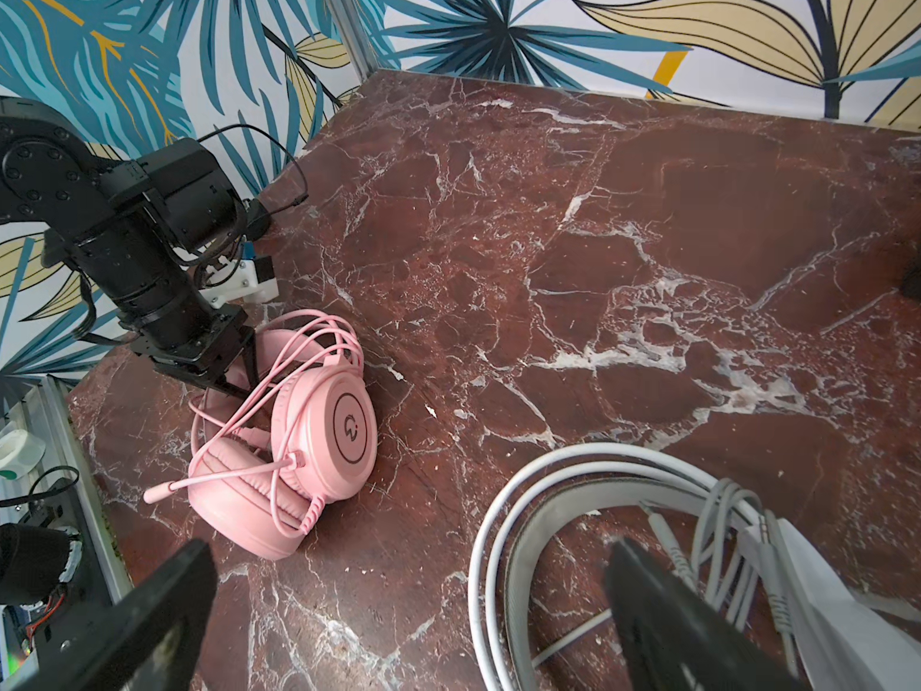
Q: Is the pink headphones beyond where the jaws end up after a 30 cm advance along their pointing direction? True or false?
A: false
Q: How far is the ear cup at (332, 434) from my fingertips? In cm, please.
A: 21.5 cm
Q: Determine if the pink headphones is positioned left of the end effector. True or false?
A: true
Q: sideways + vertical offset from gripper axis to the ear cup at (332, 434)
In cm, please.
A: left: 5.3 cm, down: 11.4 cm
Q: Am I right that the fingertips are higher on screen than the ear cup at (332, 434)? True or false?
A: false
